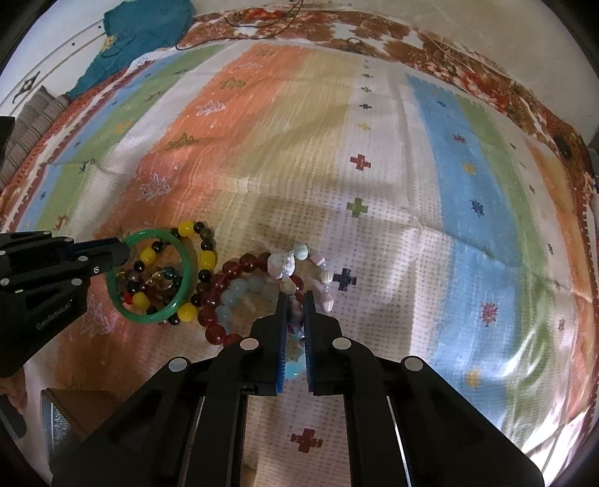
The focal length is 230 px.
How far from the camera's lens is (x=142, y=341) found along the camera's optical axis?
13.0 cm

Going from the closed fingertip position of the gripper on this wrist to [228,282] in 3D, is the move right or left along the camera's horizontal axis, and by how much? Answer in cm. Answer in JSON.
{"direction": "left", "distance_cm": 4.9}

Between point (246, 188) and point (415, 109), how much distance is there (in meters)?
0.265

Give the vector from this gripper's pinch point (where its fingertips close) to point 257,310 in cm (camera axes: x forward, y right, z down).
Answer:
(1.6, -2.9, 0.7)

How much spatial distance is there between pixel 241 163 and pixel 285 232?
0.081 meters

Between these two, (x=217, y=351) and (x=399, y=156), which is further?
(x=399, y=156)

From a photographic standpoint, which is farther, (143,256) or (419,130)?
(419,130)

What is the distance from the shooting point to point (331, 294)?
15.0 cm

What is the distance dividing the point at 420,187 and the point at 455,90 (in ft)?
1.299

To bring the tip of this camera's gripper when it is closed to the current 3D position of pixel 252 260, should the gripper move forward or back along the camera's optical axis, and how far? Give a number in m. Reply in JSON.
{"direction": "forward", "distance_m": 0.025}

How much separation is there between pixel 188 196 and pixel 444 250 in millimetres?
219

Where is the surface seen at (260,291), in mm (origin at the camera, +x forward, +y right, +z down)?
(150, -25, 31)

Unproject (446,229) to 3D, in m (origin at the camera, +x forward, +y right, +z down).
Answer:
(0.173, 0.130, -0.014)

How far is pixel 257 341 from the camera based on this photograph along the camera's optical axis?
0.073 metres

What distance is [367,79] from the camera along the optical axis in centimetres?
28.5

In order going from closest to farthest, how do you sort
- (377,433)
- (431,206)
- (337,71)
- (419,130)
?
(377,433) < (431,206) < (419,130) < (337,71)

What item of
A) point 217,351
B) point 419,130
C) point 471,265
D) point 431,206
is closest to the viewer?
point 217,351

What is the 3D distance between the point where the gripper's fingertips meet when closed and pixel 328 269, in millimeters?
38

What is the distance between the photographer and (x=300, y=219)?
6.74 inches

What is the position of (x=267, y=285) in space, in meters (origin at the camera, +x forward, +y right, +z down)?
(0.151, -0.021, 0.027)

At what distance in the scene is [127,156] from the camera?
0.660 ft

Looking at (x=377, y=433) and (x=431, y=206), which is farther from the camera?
(x=431, y=206)

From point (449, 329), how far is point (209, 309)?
171 mm

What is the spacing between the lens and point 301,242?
164 millimetres

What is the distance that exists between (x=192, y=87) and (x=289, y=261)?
31.3 centimetres

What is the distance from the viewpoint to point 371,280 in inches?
6.00

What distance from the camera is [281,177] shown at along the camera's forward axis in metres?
0.185
